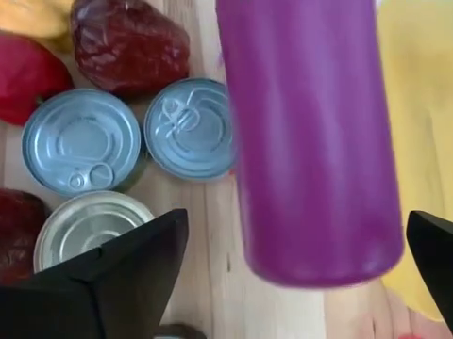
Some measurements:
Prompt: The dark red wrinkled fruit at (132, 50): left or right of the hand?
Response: Left

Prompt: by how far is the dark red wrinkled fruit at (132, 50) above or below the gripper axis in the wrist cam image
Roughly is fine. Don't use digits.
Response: Up: fifty-nine millimetres

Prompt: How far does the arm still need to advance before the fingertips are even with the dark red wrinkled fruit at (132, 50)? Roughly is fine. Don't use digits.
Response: One hundred forty-five millimetres

